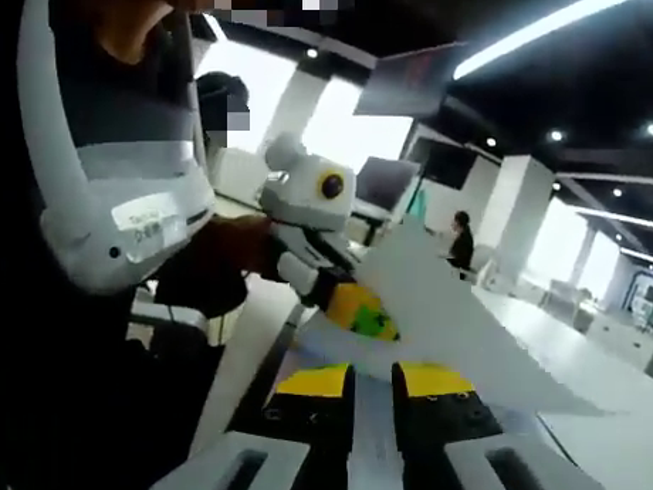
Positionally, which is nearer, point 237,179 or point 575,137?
point 575,137

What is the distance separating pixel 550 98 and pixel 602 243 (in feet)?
13.651

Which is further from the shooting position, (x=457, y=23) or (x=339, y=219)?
(x=457, y=23)

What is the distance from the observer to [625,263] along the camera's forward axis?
165.13 inches

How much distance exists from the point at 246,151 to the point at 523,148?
4.656m

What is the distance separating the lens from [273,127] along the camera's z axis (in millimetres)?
4775

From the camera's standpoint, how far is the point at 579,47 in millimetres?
1522

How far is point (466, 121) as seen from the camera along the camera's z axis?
4220 millimetres

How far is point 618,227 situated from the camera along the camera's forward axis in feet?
13.939

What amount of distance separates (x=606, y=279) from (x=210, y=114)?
293.58 inches

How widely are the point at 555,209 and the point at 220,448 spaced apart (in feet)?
20.358

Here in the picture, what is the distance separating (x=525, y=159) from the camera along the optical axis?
3.959 metres

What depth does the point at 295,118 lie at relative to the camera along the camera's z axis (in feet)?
15.608

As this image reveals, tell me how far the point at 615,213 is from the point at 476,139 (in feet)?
10.752

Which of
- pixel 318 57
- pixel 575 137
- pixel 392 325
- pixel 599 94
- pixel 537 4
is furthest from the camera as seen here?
pixel 318 57

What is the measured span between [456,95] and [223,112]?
152.13 inches

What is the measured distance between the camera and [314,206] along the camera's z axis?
27.6 centimetres

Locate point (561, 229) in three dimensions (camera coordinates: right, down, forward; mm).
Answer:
(4482, -223, 4507)

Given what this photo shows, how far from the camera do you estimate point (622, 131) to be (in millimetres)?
2017

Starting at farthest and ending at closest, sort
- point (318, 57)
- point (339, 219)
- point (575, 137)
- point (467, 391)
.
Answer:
1. point (318, 57)
2. point (575, 137)
3. point (339, 219)
4. point (467, 391)

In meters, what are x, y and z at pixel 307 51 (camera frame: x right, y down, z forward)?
(-0.426, -3.127, 4.203)

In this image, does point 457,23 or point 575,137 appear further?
point 575,137

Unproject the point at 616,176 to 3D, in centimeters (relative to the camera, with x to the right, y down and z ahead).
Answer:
(416.7, -92.3, 275.3)
